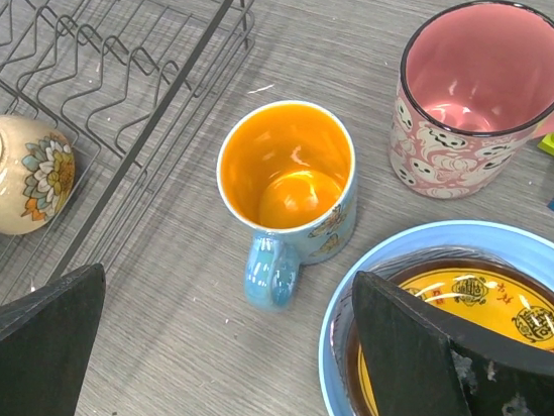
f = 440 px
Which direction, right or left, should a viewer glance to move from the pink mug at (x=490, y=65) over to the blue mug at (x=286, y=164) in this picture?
left
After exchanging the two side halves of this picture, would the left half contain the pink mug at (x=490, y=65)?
yes
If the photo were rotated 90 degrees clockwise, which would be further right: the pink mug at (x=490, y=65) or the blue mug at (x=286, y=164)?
the pink mug
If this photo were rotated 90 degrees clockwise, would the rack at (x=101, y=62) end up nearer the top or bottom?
top
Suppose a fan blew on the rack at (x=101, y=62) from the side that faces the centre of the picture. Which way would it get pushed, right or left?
left
